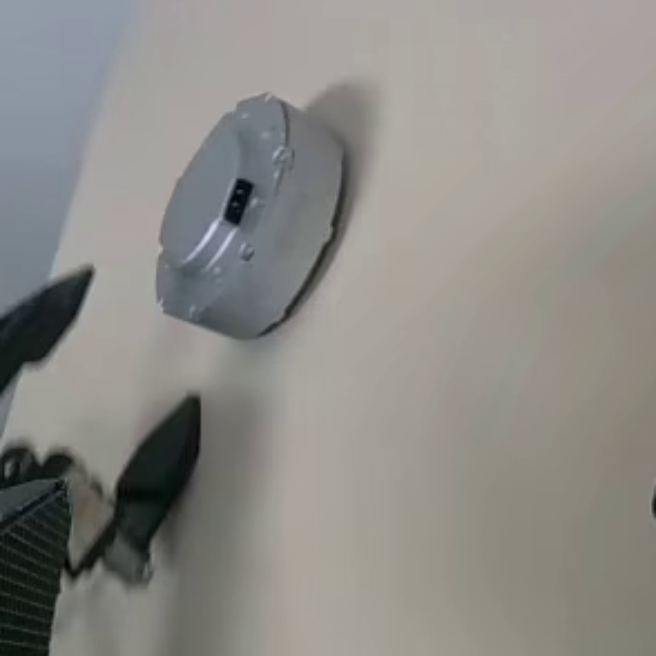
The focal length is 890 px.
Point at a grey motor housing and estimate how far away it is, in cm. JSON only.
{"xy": [251, 215], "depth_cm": 31.5}
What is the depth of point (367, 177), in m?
0.316
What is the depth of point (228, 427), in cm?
36.5
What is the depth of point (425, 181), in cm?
28.3
